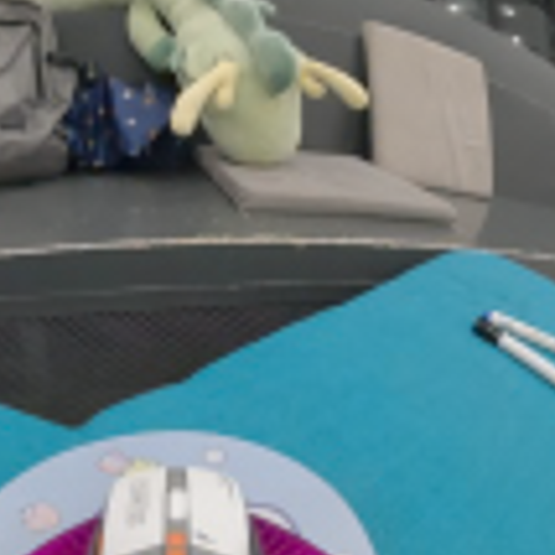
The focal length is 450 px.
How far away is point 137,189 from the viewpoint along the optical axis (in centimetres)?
79.8

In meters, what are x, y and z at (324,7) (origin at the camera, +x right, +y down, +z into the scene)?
(0.245, -1.072, 1.559)

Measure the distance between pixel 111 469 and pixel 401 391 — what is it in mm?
214

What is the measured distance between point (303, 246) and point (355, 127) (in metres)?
0.740

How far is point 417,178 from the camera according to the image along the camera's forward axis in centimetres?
121.7

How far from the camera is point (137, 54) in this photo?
0.941 metres

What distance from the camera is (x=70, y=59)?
80.1 centimetres

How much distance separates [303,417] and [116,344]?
0.376 m

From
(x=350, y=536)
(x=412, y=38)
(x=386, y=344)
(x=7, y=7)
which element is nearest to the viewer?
(x=350, y=536)

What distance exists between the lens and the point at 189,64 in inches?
29.40

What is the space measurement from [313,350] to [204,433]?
0.136m

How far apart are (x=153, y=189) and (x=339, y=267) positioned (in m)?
0.375

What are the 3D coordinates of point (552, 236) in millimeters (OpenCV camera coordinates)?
(755, -143, 1052)

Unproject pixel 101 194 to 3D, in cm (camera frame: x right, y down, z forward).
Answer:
(-30.0, -15.3, 74.7)

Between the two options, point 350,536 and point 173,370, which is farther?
point 173,370

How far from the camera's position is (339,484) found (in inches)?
9.22

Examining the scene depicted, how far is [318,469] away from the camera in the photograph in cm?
24.4

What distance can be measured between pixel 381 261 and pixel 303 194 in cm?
16.9

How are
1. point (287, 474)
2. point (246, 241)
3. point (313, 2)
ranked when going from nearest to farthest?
1. point (287, 474)
2. point (246, 241)
3. point (313, 2)

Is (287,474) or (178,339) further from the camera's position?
(178,339)

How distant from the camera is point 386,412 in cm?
30.1

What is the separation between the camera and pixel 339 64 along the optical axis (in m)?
1.134

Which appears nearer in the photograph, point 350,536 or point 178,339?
point 350,536
